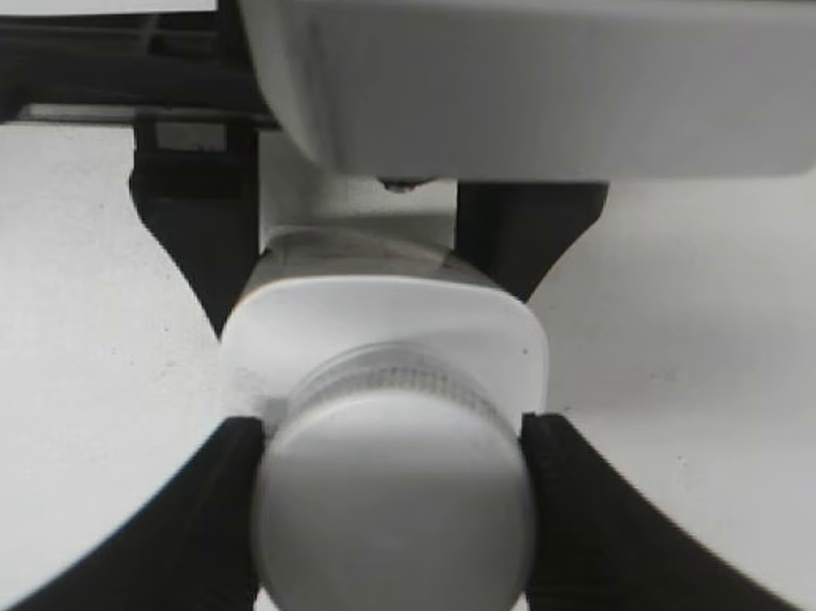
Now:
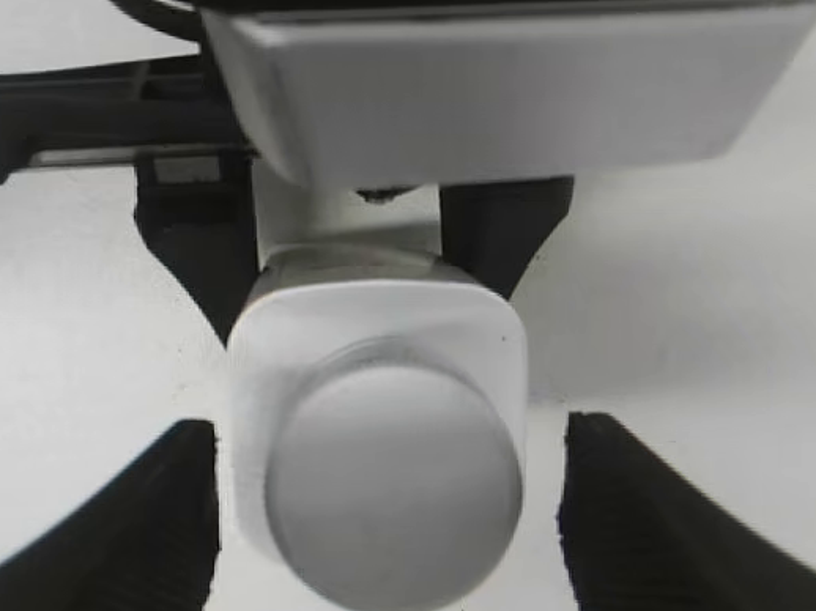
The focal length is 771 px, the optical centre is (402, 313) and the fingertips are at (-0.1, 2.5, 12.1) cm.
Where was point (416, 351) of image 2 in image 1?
[430, 361]
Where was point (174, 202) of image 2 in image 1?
[173, 171]
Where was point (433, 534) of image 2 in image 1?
[432, 580]
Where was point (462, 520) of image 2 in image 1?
[465, 565]
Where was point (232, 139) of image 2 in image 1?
[245, 107]
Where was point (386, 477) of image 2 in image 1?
[386, 511]
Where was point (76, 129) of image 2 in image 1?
[71, 83]
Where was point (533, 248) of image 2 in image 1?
[558, 252]
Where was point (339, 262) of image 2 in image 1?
[348, 251]
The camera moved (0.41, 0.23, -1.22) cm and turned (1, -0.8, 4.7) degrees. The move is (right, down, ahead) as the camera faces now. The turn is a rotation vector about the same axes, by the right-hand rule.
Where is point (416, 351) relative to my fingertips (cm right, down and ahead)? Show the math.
Match in image 1: (430, 361)
Lens distortion: small
Without the rotation = (430, 361) rotated by (-1, 0.8, -4.7) degrees = (445, 372)
Parallax in x = 445 - 416 = 29 px
Pixels from centre = 445 - 402 = 43 px
Depth = (focal length · move right - pixels from centre · move ahead) / parallax = (771 · 0.41 - 43 · (-1.22)) / 29 = (316.11 - (-52.46)) / 29 = 368.57 / 29 = 12.7 cm
Right of the camera = (x - centre x) · depth / focal length = (416 - 402) · 12.7 / 771 = 0.2 cm
Down from the camera = (y - centre y) · depth / focal length = (351 - 313) · 12.7 / 771 = 0.6 cm
Offset = (right, down, depth) - fingertips = (0.2, 0.6, 12.7) - (-0.1, 2.5, 12.1) = (0.3, -1.9, 0.6) cm
Between the fingers? maybe
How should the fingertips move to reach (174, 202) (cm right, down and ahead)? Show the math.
Match in image 1: (173, 171)
Lens distortion: small
Without the rotation = (173, 171) rotated by (-1, 0.8, -4.7) degrees = (175, 204)
Parallax in y = 204 - 202 = 2 px, too small to triangulate
Depth by eye ≈ 16.2 cm
Right of the camera = (x - centre x) · depth / focal length = (174 - 402) · 16.2 / 771 = -4.8 cm
Down from the camera = (y - centre y) · depth / focal length = (202 - 313) · 16.2 / 771 = -2.3 cm
Offset = (right, down, depth) - fingertips = (-4.8, -2.3, 16.2) - (-0.1, 2.5, 12.1) = (-4.7, -4.8, 4.1) cm
Between the fingers? no
